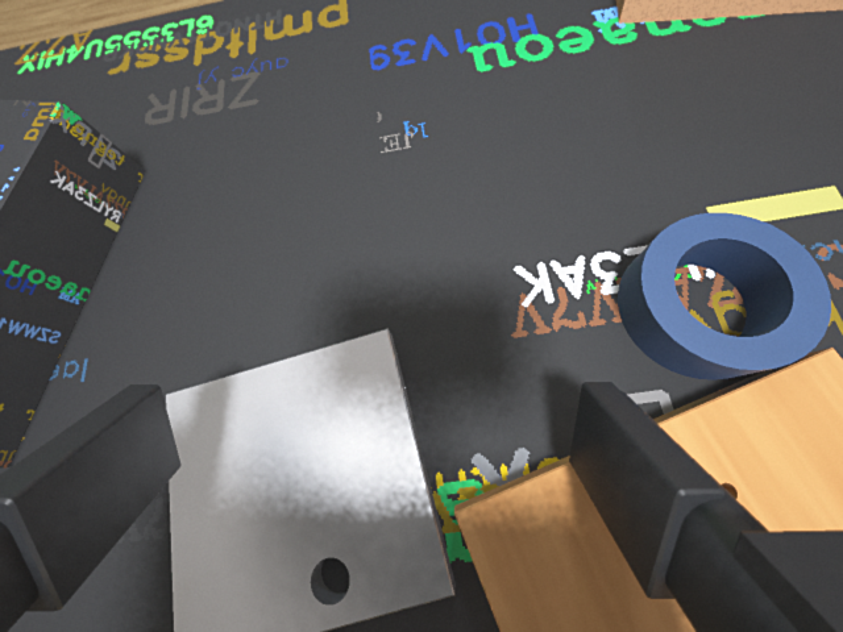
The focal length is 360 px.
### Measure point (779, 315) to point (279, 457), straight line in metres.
0.161

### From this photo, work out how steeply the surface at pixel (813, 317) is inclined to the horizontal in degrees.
0

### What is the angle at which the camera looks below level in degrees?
71

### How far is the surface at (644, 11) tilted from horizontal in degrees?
69

